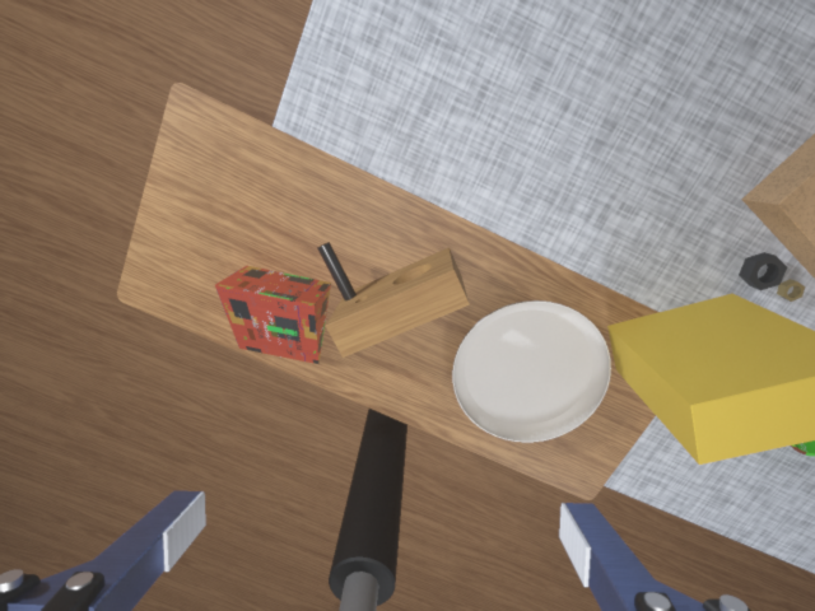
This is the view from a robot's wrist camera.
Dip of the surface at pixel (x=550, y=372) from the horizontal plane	0 deg
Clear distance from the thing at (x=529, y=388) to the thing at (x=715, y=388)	0.3 in
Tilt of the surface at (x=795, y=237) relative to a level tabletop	90 deg
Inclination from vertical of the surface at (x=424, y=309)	90 deg
